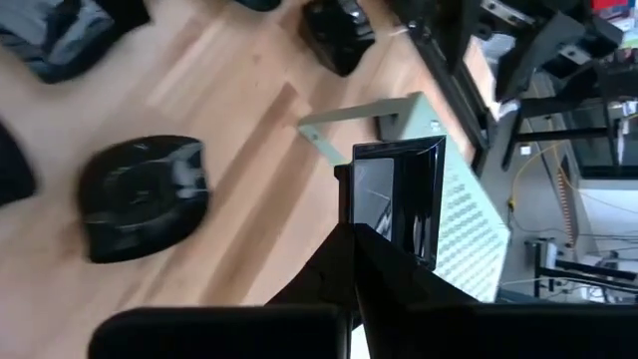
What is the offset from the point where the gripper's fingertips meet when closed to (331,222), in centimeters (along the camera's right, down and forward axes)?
(-0.3, 3.2, 27.9)

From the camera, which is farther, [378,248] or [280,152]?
[280,152]

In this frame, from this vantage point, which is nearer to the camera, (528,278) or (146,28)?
(146,28)

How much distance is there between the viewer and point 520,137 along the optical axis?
3.020 metres

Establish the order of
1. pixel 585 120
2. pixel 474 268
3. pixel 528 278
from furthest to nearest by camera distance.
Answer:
pixel 528 278 > pixel 585 120 > pixel 474 268

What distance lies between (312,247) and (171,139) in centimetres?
19.4

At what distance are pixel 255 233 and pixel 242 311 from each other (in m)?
0.295

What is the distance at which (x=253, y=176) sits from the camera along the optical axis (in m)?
0.318

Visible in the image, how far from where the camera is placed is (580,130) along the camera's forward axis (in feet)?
8.960

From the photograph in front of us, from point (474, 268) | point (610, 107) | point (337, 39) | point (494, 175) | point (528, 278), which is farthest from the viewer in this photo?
point (528, 278)

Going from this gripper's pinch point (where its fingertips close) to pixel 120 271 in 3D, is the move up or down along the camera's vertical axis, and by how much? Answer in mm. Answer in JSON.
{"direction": "down", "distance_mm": 51}

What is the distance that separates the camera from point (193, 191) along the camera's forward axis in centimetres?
25.8

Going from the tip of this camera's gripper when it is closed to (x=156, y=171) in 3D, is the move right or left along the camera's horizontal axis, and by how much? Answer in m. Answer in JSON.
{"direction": "left", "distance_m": 0.136}

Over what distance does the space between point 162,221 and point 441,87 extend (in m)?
0.481

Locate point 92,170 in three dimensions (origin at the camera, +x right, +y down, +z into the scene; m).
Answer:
(-0.152, -0.007, 0.209)

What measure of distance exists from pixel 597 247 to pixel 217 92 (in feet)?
17.349

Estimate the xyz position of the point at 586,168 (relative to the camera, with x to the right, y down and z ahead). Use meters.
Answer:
(3.211, -0.152, 3.923)

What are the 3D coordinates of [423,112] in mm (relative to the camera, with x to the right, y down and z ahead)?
(74, -51, 243)

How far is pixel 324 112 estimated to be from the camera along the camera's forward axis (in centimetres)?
37.6

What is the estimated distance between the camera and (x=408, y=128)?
232 millimetres

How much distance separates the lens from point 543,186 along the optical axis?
11.759 feet

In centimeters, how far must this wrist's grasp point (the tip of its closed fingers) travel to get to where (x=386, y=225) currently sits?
2.6

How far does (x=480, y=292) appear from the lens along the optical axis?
1.056 feet

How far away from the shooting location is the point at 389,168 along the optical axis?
126mm

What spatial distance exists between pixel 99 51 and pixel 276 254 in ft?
0.752

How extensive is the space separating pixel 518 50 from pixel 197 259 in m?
0.320
